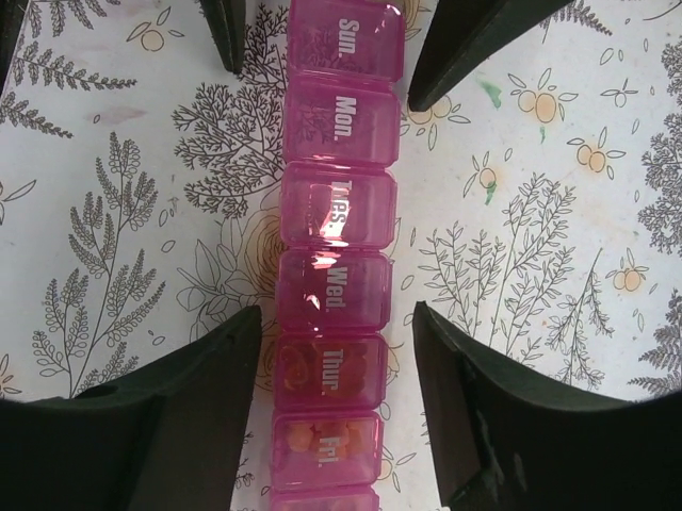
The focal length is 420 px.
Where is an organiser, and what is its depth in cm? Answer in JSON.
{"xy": [335, 207], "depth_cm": 14.0}
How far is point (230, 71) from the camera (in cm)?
15.0
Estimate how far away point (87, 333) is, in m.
0.145
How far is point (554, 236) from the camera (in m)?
0.189
